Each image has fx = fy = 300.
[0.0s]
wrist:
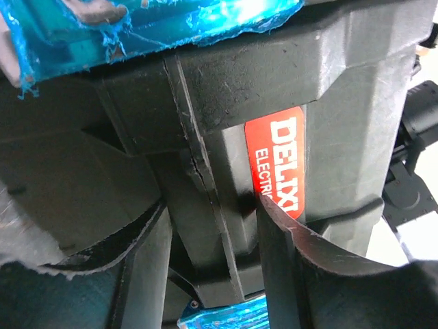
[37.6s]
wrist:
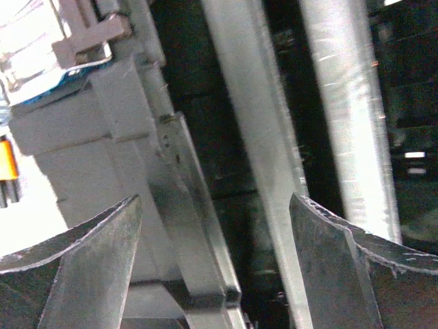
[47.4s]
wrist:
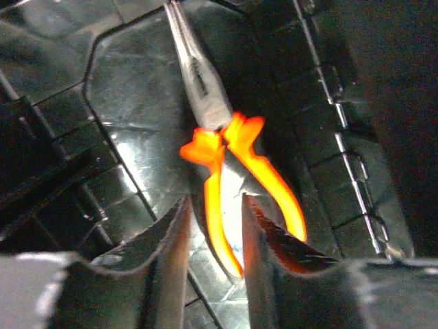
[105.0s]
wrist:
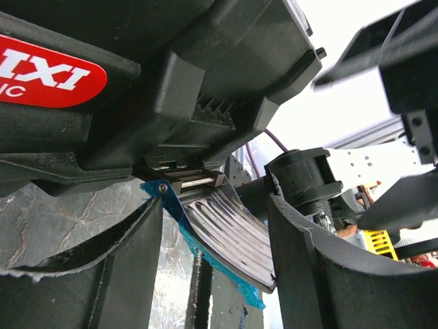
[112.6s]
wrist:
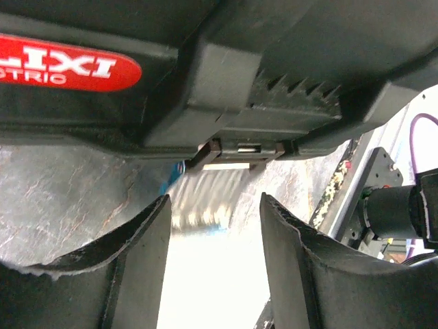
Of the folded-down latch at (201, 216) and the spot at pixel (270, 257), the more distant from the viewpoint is the folded-down latch at (201, 216).
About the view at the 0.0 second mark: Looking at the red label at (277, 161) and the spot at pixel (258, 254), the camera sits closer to the red label at (277, 161).
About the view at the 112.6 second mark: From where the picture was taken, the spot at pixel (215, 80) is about 3.7 inches away.
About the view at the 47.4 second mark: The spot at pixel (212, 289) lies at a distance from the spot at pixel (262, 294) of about 5.5 inches.
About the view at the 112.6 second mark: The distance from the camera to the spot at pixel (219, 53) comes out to 3.5 inches.
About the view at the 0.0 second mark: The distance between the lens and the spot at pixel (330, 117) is 5.0 inches.
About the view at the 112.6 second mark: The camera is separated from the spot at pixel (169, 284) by 9.3 inches.
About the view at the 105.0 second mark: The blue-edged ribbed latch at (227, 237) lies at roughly 6.1 inches from the camera.
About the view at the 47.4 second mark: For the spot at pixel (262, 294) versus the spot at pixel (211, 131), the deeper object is the spot at pixel (211, 131).
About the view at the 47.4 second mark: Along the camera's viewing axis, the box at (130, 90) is 6.7 inches out.
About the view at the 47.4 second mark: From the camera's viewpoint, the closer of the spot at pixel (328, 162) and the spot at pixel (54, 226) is the spot at pixel (54, 226).
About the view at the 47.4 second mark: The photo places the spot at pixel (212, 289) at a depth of 8.2 inches.
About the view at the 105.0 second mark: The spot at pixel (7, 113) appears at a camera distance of 3.6 inches.
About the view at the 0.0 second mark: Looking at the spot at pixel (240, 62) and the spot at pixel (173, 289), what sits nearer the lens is the spot at pixel (240, 62).
